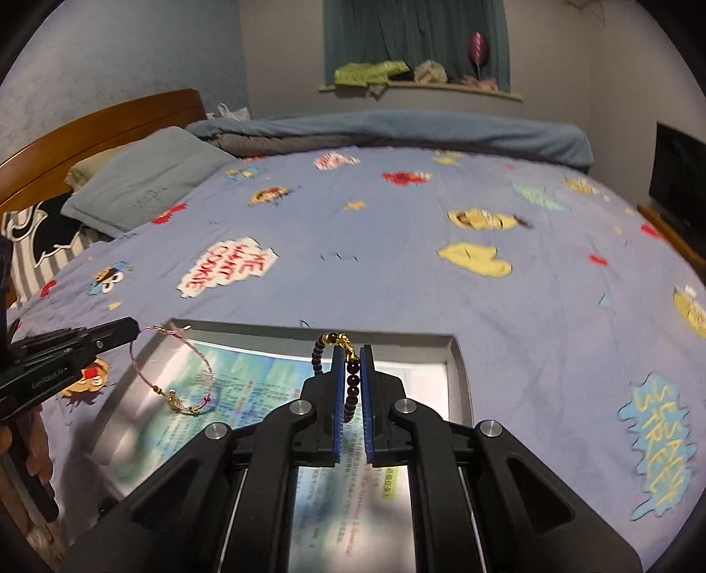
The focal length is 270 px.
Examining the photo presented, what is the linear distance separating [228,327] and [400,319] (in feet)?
0.553

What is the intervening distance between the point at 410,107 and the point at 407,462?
2.259 meters

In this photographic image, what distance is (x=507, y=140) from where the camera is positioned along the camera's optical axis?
77.8 centimetres

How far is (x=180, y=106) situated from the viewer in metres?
1.121

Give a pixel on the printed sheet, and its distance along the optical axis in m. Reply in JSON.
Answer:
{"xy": [264, 388], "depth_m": 0.216}

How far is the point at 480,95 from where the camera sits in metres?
1.505

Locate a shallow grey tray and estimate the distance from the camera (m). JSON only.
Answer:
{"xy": [456, 379], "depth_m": 0.177}

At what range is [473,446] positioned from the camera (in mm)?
62

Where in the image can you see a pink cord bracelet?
[176, 374]

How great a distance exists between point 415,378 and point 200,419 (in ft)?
0.613

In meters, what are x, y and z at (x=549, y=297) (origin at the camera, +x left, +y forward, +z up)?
(-0.231, 0.253, -0.010)

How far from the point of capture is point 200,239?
474mm

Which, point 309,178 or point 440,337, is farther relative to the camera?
point 309,178

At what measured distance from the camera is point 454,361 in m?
0.186

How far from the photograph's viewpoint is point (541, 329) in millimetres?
221

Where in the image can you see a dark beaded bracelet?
[351, 388]

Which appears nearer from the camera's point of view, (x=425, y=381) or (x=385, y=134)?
(x=425, y=381)

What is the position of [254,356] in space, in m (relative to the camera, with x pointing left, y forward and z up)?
(0.091, 0.244, -0.065)

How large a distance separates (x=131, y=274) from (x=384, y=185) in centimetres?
58.0

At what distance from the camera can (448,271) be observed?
313mm

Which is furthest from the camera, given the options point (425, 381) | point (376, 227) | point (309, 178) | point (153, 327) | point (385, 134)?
point (385, 134)
